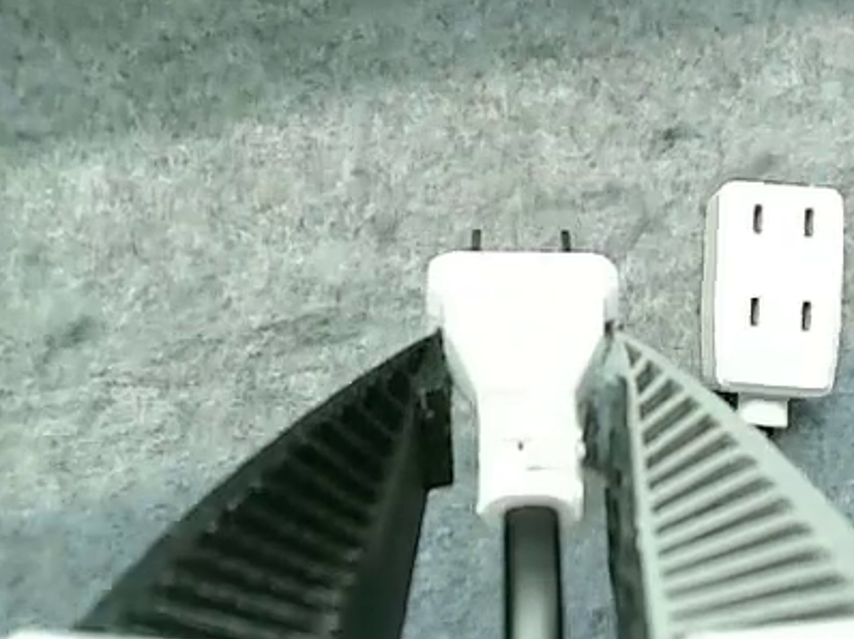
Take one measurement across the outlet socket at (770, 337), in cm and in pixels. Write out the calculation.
True span ≈ 5.7 cm
Edge pixels: (767, 425), (776, 183)
Span in pixels = √((776 - 767)² + (425 - 183)²) = 242 px
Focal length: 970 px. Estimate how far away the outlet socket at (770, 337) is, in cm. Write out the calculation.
Distance from the camera = focal length · true span / span in pixels = 970 · 5.7 / 242 = 22.8 cm
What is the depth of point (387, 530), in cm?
9.7
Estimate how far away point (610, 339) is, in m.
0.131
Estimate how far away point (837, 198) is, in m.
0.230
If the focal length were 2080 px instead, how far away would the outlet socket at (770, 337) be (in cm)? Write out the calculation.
Distance from the camera = focal length · true span / span in pixels = 2080 · 5.7 / 242 = 49.0 cm
